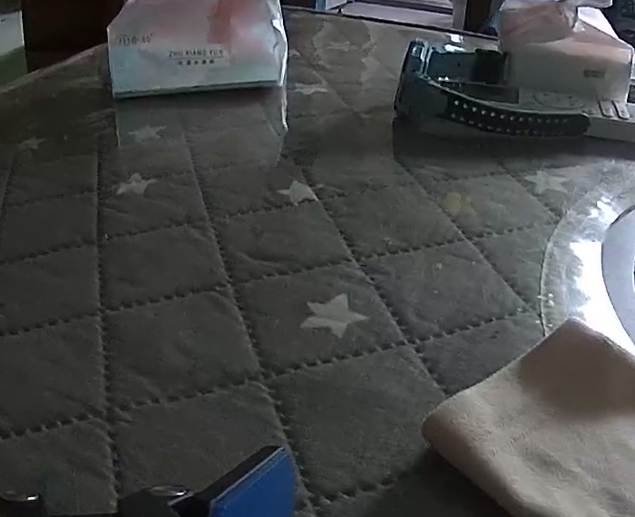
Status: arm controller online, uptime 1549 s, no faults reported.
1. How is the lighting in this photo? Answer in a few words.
Dim, with some bright reflections
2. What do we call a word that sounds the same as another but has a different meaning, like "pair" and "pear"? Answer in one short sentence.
It is called a homophone.
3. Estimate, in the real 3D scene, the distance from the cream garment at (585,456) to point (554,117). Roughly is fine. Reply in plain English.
Straight line: 0.26 meters.
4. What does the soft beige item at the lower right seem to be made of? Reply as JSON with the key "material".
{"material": "fabric"}
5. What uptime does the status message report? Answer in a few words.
1549 s
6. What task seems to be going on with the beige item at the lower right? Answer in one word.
Folding
